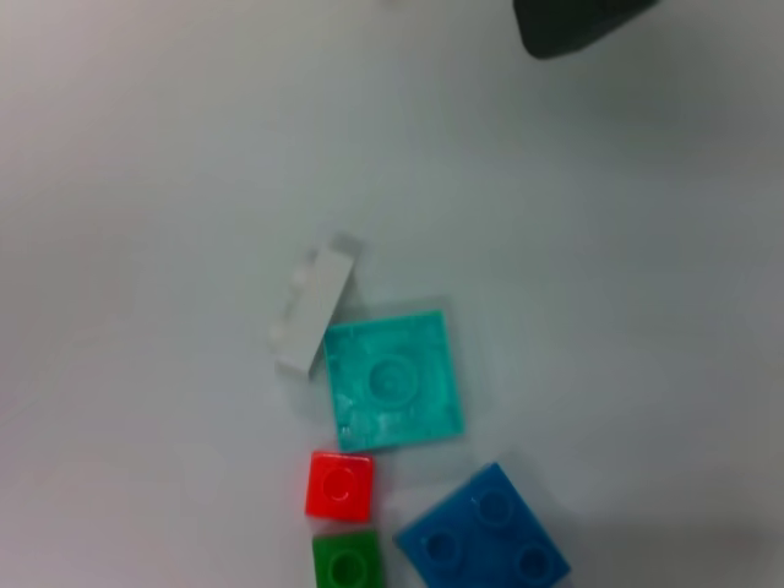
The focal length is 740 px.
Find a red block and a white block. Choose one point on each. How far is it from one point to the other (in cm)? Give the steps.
Red block: at (341, 478), depth: about 18.1 cm
White block: at (298, 337), depth: about 18.4 cm
Gap across the image: about 3.6 cm
Depth gap = 18.4 - 18.1 = 0.3 cm
Distance = sqrt(gap across the image^2 + depth gap^2) = sqrt(3.6^2 + 0.3^2) = 3.6 cm
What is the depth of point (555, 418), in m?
0.197
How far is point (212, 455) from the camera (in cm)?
18.7
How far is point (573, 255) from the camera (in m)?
0.208
